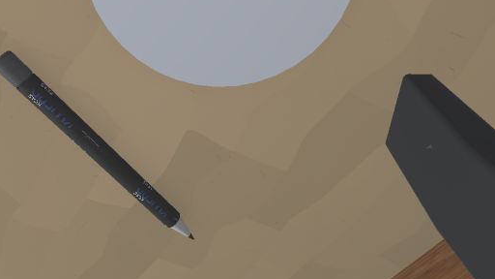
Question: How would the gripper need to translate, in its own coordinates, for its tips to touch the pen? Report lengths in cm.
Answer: 5.1 centimeters to the left, 6.4 centimeters down and 7.5 centimeters forward from the fingertips.

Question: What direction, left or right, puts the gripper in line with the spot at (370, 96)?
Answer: Right for the spot at (370, 96).

